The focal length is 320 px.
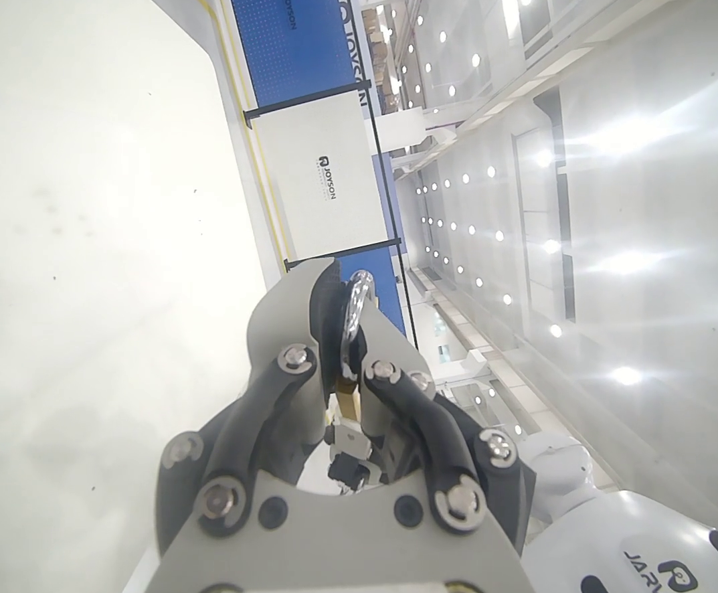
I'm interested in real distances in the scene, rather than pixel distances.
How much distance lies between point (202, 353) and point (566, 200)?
201.75 inches

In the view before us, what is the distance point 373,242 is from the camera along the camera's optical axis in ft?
10.269

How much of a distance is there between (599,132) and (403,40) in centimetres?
492.6

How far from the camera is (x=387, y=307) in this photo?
10.804ft

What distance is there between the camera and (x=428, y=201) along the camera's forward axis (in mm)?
7839

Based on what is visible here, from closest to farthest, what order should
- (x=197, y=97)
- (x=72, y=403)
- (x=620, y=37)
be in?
(x=72, y=403) < (x=197, y=97) < (x=620, y=37)

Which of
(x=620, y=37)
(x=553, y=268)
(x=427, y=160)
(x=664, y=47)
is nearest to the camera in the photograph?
(x=664, y=47)

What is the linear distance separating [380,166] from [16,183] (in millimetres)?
3005

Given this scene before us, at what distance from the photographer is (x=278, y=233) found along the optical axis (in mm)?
3142

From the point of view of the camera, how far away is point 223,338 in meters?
0.497

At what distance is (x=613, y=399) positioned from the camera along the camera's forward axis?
408.9 centimetres

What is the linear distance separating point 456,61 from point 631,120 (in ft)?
11.693

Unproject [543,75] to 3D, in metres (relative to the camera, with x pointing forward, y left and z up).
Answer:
(3.765, -2.252, 2.701)

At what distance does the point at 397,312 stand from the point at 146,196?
9.942 ft

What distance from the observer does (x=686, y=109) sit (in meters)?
2.514

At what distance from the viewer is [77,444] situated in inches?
8.93

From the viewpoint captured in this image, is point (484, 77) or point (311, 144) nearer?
point (311, 144)

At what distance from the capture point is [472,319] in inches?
297.88

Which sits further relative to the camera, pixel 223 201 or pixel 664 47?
pixel 664 47

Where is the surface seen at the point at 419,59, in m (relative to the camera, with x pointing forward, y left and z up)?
(6.403, -1.259, 4.892)

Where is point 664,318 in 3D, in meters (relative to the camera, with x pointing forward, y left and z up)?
(3.226, -3.185, -0.229)

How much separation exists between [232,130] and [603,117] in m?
3.828

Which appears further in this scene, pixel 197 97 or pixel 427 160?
pixel 427 160
